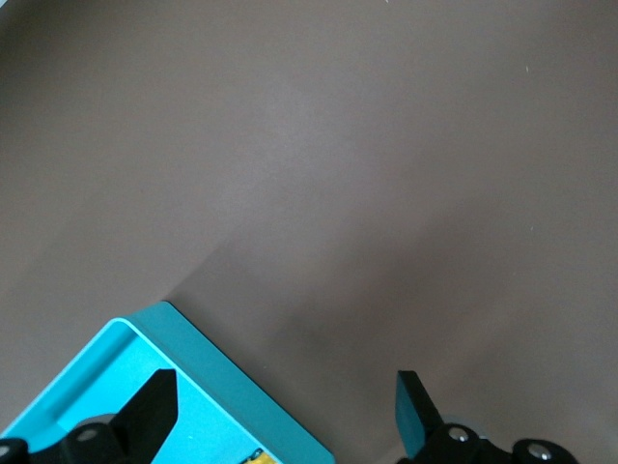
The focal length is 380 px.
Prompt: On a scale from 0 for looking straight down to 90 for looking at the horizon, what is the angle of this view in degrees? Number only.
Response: 6

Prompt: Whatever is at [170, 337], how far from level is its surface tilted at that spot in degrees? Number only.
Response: 86

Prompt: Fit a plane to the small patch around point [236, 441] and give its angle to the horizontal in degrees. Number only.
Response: 1

